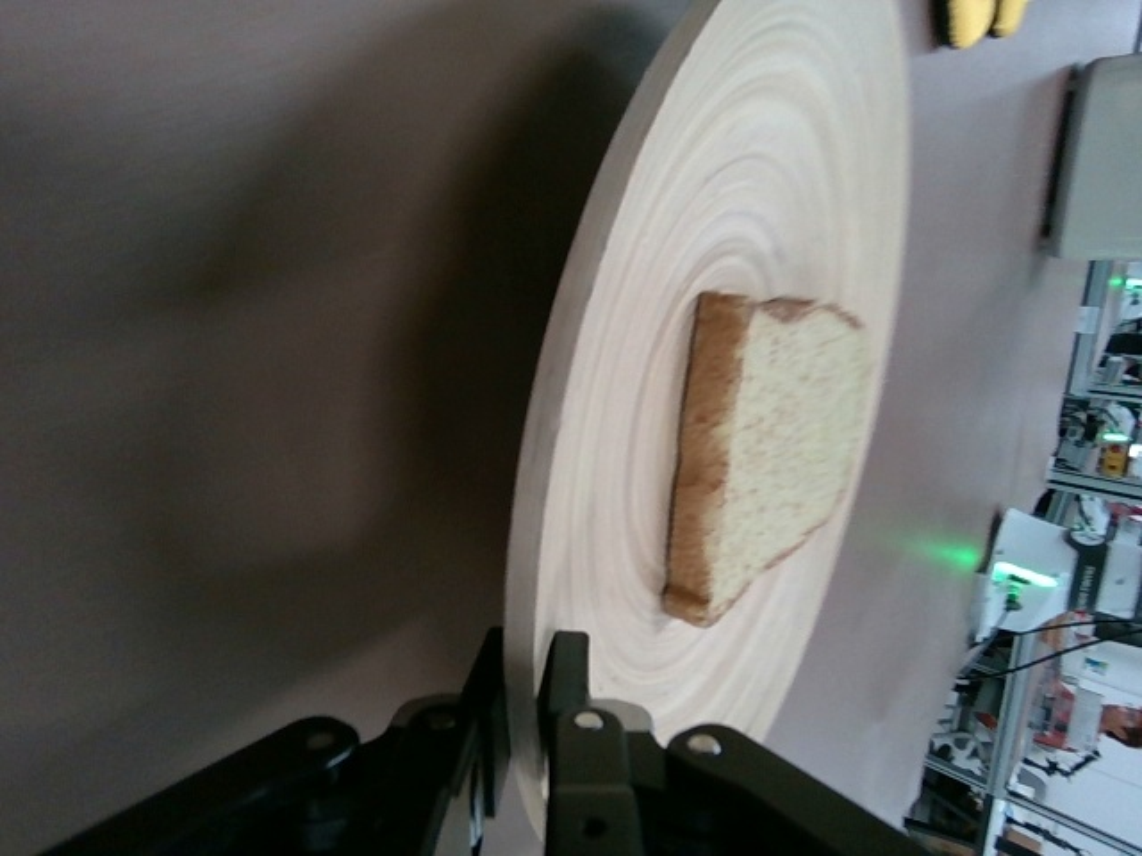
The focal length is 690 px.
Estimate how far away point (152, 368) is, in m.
0.13
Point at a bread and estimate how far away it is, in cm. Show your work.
Pixel: (766, 455)
Opposite edges: (754, 580), (789, 298)
Span in pixels = sqrt((789 - 754)**2 + (580 - 298)**2) = 284 px
True span ~ 10.3 cm
Distance = focal length * true span / span in pixels = 690 * 10.3 / 284 = 25.0 cm
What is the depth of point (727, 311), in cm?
20.4
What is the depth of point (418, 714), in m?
0.12
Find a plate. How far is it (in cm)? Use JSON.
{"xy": [748, 234], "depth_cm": 22.2}
